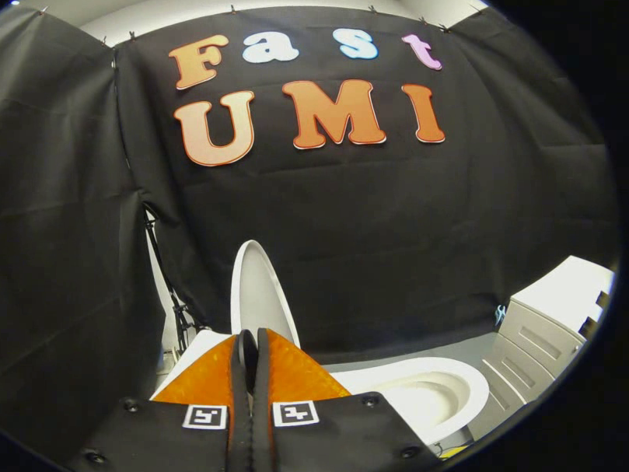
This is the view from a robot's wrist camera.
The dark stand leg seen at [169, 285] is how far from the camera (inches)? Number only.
44.7

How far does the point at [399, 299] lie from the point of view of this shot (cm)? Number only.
121.2

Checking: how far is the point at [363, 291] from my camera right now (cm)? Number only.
117.8

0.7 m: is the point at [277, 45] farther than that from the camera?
yes

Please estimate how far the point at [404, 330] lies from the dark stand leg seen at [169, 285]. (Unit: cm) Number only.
130.6

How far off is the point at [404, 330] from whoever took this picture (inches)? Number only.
50.5

